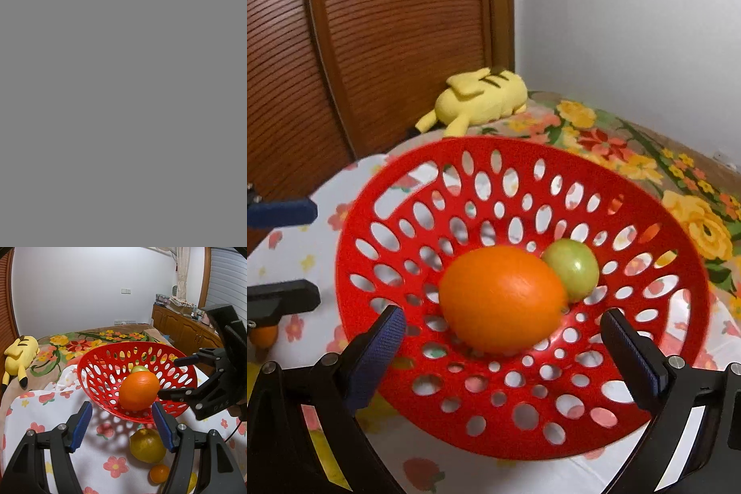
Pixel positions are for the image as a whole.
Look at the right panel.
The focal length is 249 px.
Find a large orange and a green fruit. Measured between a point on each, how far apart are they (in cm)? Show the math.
Large orange: pixel (504, 299), depth ~ 14.0 cm
Green fruit: pixel (574, 266), depth ~ 18.6 cm
Offset across the image ~ 5.6 cm
Depth offset = 18.6 - 14.0 = 4.6 cm
Distance = sqrt(offset across the image**2 + depth offset**2) = sqrt(5.6**2 + 4.6**2) = 7.2 cm
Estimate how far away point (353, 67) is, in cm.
50.0
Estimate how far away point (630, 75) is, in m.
1.29
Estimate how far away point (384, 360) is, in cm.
8.2
